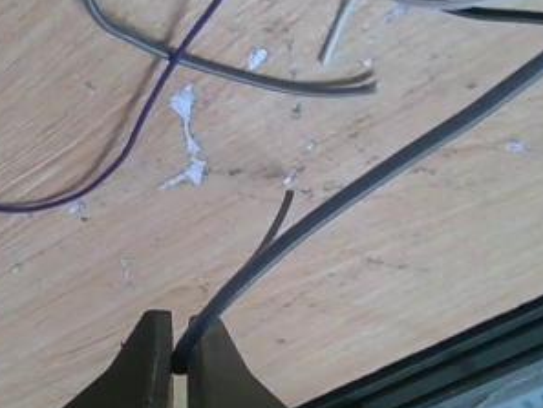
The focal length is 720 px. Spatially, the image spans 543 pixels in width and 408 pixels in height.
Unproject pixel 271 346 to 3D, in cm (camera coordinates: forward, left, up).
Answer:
(32.2, 0.1, -6.4)

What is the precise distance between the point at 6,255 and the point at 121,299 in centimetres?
5.1

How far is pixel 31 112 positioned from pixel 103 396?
0.398ft

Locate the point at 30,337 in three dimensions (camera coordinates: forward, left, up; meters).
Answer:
(0.270, 0.095, -0.052)

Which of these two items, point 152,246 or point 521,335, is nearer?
point 152,246

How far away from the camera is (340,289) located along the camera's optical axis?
0.301m

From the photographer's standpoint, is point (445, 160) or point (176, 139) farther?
point (445, 160)

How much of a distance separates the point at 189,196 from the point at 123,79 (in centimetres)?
5.3

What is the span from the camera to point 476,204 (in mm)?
279

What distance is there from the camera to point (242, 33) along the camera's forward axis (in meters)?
0.195

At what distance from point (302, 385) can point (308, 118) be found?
0.176 m

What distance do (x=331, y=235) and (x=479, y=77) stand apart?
0.249ft

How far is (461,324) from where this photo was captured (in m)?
0.349

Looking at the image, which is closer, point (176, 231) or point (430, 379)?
point (176, 231)

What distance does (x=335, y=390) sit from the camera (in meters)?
0.371

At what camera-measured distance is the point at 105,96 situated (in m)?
0.197

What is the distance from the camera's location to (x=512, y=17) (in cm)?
21.6

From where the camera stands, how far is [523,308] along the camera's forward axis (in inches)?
13.89

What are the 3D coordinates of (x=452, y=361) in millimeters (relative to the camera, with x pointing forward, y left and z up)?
(374, -91, -80)

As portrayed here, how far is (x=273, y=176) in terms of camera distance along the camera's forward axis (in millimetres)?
240

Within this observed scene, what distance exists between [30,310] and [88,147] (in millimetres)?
83

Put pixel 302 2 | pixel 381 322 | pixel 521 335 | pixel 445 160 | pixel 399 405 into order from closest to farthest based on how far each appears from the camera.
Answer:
pixel 302 2
pixel 445 160
pixel 381 322
pixel 521 335
pixel 399 405

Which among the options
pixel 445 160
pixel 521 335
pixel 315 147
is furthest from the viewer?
pixel 521 335
